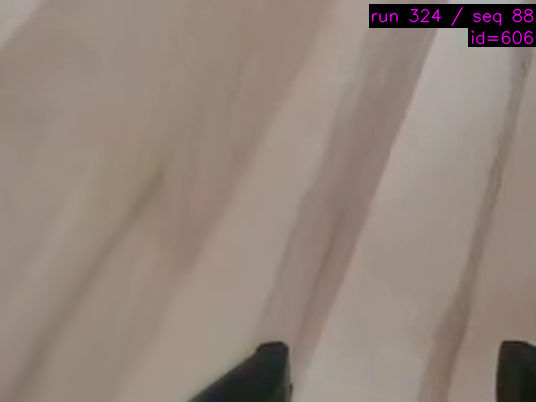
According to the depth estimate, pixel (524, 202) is 0.267 m from the camera.
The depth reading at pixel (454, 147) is 0.275 m.
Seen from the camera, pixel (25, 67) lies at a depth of 0.249 m.
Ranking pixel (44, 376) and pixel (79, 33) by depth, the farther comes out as pixel (79, 33).
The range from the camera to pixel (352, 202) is 0.247 m.
